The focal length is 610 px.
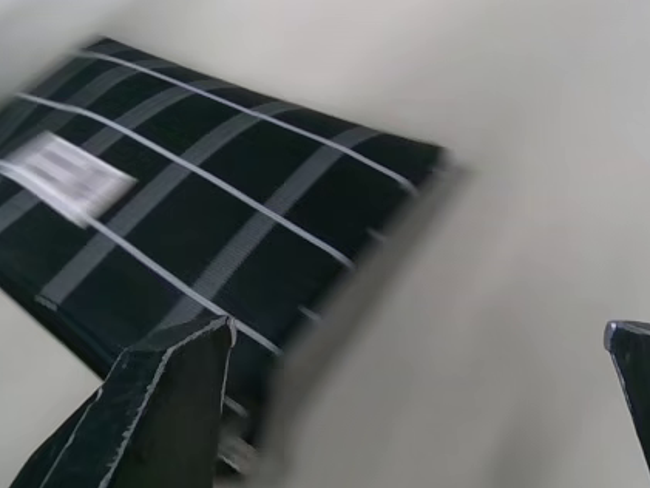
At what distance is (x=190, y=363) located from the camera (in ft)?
0.269

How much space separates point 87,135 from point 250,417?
0.143 meters

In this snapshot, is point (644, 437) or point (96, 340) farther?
point (96, 340)

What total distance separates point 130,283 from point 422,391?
0.098 meters

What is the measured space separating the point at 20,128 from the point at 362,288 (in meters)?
0.174

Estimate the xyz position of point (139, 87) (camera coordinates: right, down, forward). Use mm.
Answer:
(-78, -67, 269)

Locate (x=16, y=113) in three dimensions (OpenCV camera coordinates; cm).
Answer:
(-13.8, -5.8, 28.6)

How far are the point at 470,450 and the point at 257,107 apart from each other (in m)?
0.151

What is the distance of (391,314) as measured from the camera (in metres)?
0.188

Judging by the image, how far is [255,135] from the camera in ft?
0.747

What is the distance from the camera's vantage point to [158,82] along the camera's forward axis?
268 millimetres

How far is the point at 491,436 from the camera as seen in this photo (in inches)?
6.15

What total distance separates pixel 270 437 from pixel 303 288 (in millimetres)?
45

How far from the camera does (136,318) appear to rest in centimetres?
19.0

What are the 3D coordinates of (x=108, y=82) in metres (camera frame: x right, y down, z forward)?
(-0.094, -0.071, 0.278)

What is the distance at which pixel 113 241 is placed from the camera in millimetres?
212

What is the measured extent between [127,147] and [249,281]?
0.088 metres

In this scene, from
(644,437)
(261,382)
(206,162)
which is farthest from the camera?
(206,162)

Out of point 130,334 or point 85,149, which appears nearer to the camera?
point 130,334

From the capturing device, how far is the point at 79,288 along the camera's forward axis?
0.669 ft

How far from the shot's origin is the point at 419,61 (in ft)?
0.838

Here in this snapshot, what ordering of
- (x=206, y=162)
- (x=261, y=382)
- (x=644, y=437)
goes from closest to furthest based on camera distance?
(x=644, y=437) < (x=261, y=382) < (x=206, y=162)
